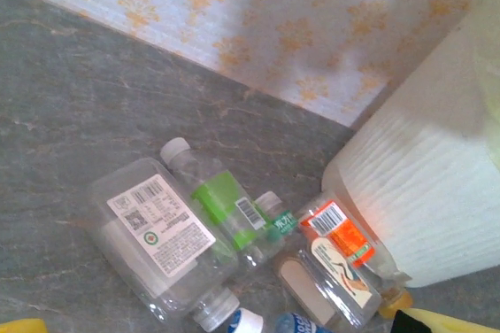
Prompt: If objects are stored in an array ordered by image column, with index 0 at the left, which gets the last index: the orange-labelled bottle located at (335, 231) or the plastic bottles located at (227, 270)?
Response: the orange-labelled bottle

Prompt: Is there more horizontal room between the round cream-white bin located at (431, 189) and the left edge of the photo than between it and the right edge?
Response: yes

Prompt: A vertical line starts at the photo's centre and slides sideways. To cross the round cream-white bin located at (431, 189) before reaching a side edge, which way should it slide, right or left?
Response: right

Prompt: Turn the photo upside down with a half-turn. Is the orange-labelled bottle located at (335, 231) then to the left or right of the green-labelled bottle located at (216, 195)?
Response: left

